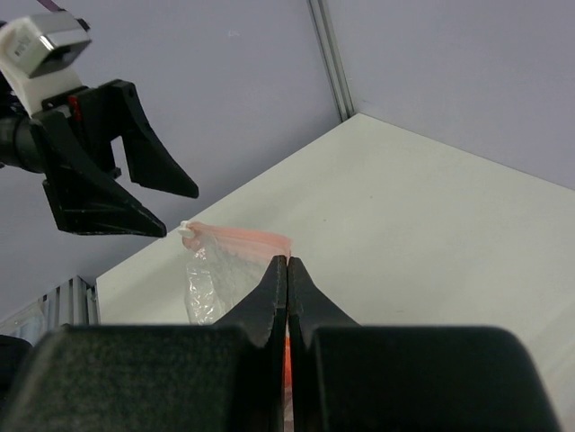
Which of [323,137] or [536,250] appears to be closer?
[536,250]

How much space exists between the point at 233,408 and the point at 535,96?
1.878ft

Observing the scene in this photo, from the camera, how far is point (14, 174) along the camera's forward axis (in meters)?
0.615

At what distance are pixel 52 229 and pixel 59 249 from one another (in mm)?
48

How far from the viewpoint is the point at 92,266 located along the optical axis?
76.5cm

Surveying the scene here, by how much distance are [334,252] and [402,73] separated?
363mm

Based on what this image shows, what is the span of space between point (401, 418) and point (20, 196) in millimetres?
790

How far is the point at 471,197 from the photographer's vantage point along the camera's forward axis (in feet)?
1.797

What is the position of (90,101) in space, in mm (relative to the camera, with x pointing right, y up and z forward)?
(-170, 100, 294)

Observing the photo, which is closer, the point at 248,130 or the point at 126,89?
the point at 126,89

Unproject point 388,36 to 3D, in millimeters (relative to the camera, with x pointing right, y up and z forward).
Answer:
(175, 329, 627)

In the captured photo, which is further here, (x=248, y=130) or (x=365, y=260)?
(x=248, y=130)

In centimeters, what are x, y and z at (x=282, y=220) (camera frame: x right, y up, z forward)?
(-1.6, -0.2, 66.0)

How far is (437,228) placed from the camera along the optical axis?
1.728ft

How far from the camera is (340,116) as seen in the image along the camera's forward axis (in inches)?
35.13

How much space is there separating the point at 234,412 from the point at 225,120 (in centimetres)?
77.1

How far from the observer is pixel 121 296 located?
0.655 m

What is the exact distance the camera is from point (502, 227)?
19.22 inches

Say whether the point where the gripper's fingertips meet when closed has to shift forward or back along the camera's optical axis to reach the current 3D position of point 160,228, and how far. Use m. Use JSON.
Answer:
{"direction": "forward", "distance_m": 0.146}

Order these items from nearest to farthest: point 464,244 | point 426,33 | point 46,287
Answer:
1. point 464,244
2. point 426,33
3. point 46,287

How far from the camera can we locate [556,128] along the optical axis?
0.464 meters

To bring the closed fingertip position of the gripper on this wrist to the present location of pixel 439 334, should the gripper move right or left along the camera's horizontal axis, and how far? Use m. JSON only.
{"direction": "right", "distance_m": 0.016}

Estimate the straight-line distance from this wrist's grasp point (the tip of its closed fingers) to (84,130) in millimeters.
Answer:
245

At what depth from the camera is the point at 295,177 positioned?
0.750 m

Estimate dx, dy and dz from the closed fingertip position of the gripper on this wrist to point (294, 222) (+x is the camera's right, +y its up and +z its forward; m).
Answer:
(0.007, 0.014, 0.498)

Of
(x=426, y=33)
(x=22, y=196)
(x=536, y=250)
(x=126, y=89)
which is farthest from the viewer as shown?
(x=22, y=196)

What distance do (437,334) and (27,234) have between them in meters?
0.825
